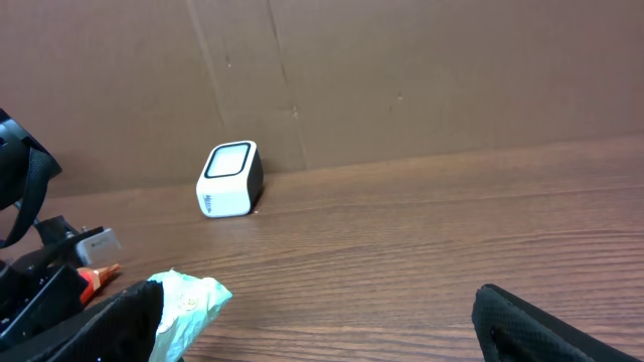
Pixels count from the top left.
1. does the point at (538, 60) exceed 0.3 m in distance from the camera
Write 1 for yes and 0 for no.
1
2. distance camera the point at (474, 73)
About 0.527 m.
3. Can you measure the point at (538, 60) to the point at (367, 59)?
About 0.264 m.
4. Say which is nearer to the lens: the point at (328, 291) or the point at (367, 59).
The point at (328, 291).
5. How far away does the point at (197, 239) sit from the point where this was shot?
About 0.493 m.
